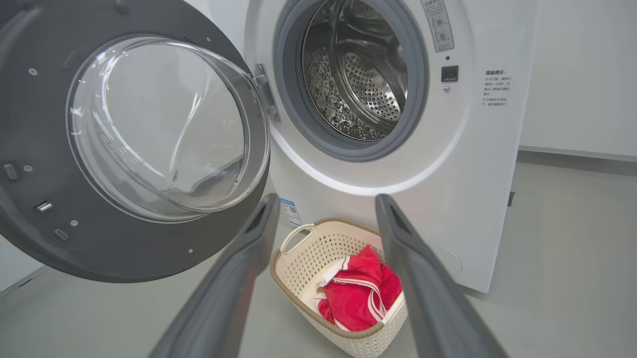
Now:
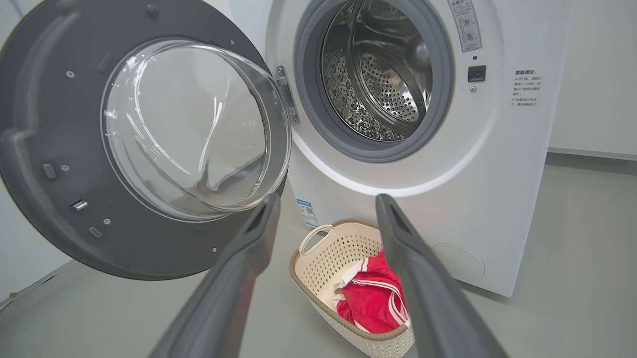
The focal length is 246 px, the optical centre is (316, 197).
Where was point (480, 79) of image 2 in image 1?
[453, 79]
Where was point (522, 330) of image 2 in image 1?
[498, 325]
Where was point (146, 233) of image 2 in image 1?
[116, 234]
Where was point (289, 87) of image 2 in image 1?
[269, 85]
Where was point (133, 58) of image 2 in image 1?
[103, 54]
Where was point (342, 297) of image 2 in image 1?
[323, 296]
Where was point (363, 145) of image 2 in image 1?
[345, 145]
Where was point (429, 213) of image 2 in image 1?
[408, 212]
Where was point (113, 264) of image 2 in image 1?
[81, 266]
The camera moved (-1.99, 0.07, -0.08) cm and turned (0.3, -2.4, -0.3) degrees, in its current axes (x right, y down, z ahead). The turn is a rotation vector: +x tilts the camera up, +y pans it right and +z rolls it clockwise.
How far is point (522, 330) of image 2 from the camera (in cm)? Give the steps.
Same point in image 1: (498, 325)
Lens distortion: too large to triangulate
Depth ~ 45.1 cm
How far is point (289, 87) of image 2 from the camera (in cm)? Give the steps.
Same point in image 1: (269, 85)
Lens distortion: small
Corrected for the turn = (269, 85) rotated by (-0.3, 2.4, 0.3) degrees = (280, 87)
Shift in x = 280 - 289 = -9 px, too small to triangulate
Depth ~ 55.2 cm
